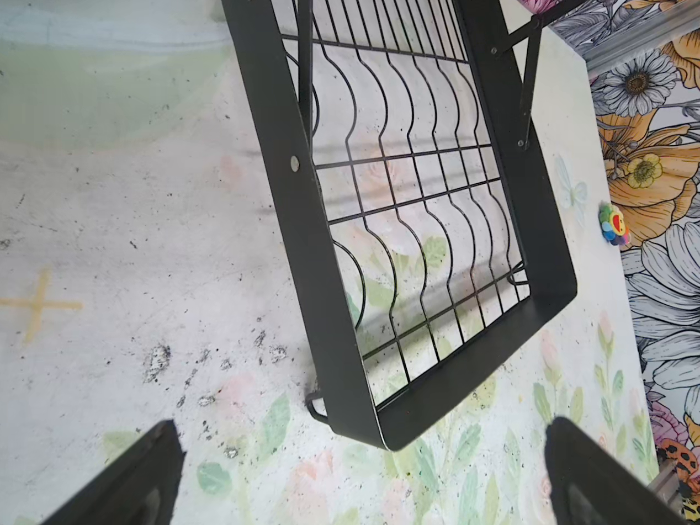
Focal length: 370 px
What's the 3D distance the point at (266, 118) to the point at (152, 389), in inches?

5.9 in

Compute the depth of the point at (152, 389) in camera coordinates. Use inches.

8.1 in

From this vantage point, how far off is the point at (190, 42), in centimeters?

23.7 cm

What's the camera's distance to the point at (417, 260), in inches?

13.0 in

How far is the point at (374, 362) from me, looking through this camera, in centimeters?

29.2 cm

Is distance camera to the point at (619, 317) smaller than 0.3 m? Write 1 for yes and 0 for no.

0

